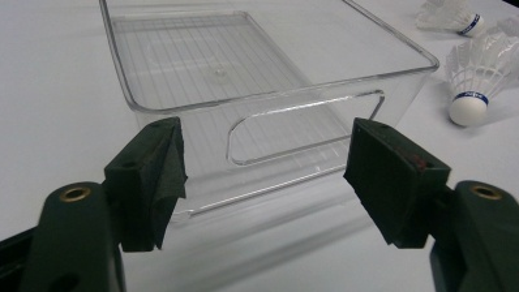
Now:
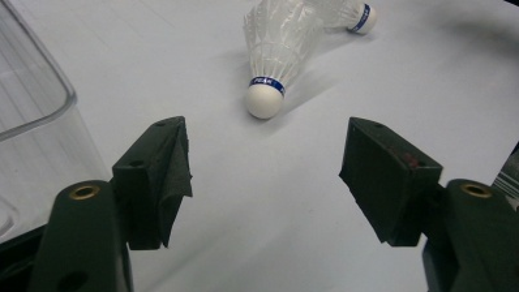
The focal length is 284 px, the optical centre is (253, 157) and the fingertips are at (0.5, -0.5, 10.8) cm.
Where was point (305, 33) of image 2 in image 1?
[516, 64]
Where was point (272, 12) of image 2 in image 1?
[489, 44]
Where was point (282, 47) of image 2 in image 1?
[495, 72]
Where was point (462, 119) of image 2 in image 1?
out of view
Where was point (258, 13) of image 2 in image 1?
[474, 45]
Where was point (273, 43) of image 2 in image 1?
[485, 68]
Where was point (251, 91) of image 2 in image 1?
[459, 102]
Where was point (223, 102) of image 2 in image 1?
[426, 108]
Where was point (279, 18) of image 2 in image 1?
[497, 49]
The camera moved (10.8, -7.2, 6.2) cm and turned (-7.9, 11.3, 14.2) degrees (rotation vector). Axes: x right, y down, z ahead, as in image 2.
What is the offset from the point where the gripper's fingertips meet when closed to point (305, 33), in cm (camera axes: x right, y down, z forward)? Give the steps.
In image 1: (516, 64)
Lens distortion: small
Corrected for the turn = (516, 64) rotated by (7.9, -11.3, -14.2) degrees = (409, -17)
Parallax in x = 409 - 305 = 104 px
Pixels from centre = 409 - 253 = 156 px
Depth = (focal length * move right - pixels from centre * move ahead) / parallax = (284 * 10.8 - 156 * 6.2) / 104 = (3067.2 - 967.2) / 104 = 2100 / 104 = 20.2 cm
Right of the camera = (x - centre x) * depth / focal length = (305 - 253) * 20.2 / 284 = 3.7 cm
Down from the camera = (y - centre y) * depth / focal length = (33 - 157) * 20.2 / 284 = -8.8 cm
From the fingertips = (right, down, depth) - fingertips = (3.7, -8.8, 20.2) - (0.5, -0.5, 10.8) = (3.2, -8.3, 9.4) cm
Between the fingers? no
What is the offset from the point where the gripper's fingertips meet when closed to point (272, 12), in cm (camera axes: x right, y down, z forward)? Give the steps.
In image 1: (489, 44)
Lens distortion: small
Corrected for the turn = (489, 44) rotated by (7.9, -11.3, -14.2) degrees = (384, -33)
Parallax in x = 384 - 272 = 112 px
Pixels from centre = 384 - 253 = 131 px
Depth = (focal length * move right - pixels from centre * move ahead) / parallax = (284 * 10.8 - 131 * 6.2) / 112 = (3067.2 - 812.2) / 112 = 2255 / 112 = 20.1 cm
Right of the camera = (x - centre x) * depth / focal length = (272 - 253) * 20.1 / 284 = 1.3 cm
Down from the camera = (y - centre y) * depth / focal length = (12 - 157) * 20.1 / 284 = -10.3 cm
From the fingertips = (right, down, depth) - fingertips = (1.3, -10.3, 20.1) - (0.5, -0.5, 10.8) = (0.8, -9.8, 9.3) cm
Between the fingers? no
